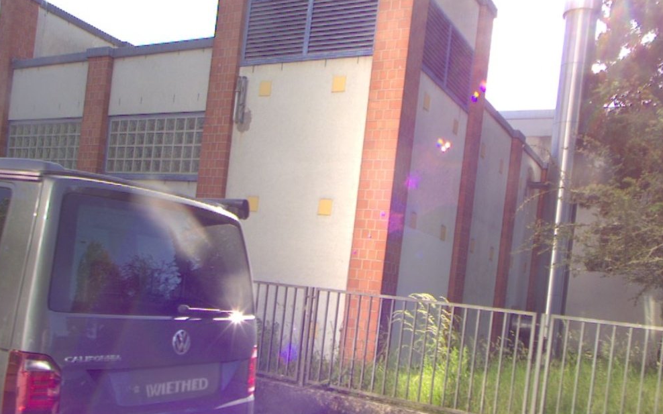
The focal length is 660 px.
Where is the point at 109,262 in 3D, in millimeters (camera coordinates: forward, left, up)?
(3106, 1052, -249)

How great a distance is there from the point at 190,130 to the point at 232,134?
97 cm

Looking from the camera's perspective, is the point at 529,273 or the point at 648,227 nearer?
the point at 648,227

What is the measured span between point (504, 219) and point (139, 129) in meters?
7.12

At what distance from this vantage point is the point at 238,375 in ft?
12.5

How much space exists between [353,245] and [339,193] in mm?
768

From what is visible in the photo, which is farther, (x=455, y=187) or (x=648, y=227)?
(x=455, y=187)

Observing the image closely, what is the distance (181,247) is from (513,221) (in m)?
10.9

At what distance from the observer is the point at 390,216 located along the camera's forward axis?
8476 millimetres

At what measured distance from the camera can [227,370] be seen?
3796mm

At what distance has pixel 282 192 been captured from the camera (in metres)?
9.46

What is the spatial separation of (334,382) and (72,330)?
14.9ft

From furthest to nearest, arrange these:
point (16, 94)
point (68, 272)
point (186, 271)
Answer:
1. point (16, 94)
2. point (186, 271)
3. point (68, 272)

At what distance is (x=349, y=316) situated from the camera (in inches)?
335

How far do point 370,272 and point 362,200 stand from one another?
35.7 inches

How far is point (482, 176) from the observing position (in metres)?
12.0

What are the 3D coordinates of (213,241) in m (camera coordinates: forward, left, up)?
(3.87, 0.69, -0.19)

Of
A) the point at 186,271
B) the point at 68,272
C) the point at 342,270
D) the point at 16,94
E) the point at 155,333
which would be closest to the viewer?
the point at 68,272

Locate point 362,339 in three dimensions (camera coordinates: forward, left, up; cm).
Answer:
(835, -40, -163)

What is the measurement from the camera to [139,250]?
333 centimetres

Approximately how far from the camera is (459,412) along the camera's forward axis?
616cm

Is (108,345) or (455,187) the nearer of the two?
(108,345)

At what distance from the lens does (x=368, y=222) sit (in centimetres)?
858
